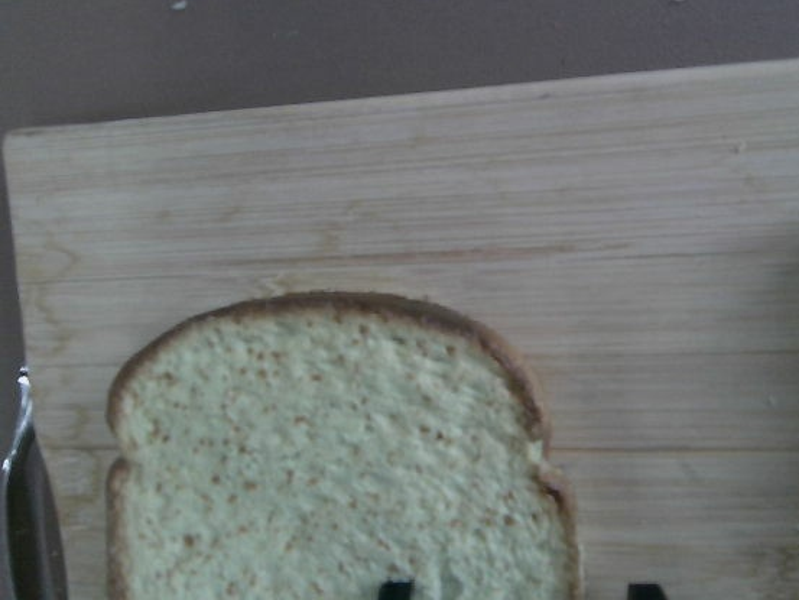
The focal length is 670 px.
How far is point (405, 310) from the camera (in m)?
0.152
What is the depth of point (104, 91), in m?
0.192
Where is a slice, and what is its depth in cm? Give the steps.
Pixel: (334, 456)
Endpoints: (117, 445), (545, 445)
Size in pixels = 545 - 117 = 428 px
True size ~ 10.1 cm
Depth = focal length * true size / size in pixels = 670 * 10.1 / 428 = 15.8 cm
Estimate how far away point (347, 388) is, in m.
0.152
